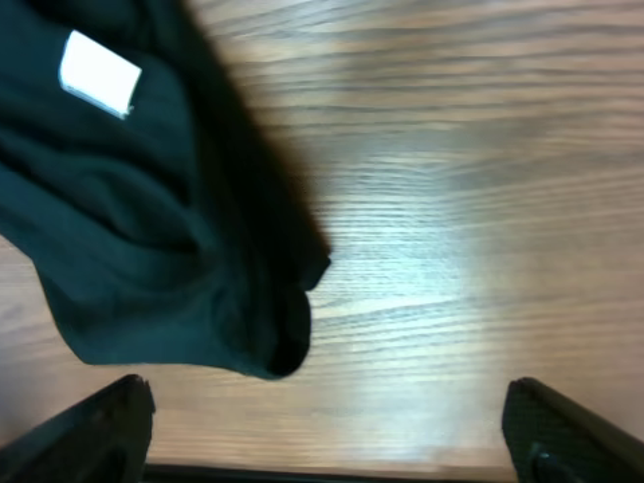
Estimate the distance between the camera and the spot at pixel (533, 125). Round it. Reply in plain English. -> It's about 21 cm away.
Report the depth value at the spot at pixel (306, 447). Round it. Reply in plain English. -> Roughly 38 cm.
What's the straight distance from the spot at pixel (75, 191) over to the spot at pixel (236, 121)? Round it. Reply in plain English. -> Estimated: 10 cm.
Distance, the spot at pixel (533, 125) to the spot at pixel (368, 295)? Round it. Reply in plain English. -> Best guess: 14 cm.
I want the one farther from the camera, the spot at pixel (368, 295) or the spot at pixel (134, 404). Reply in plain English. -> The spot at pixel (368, 295), it's more distant.
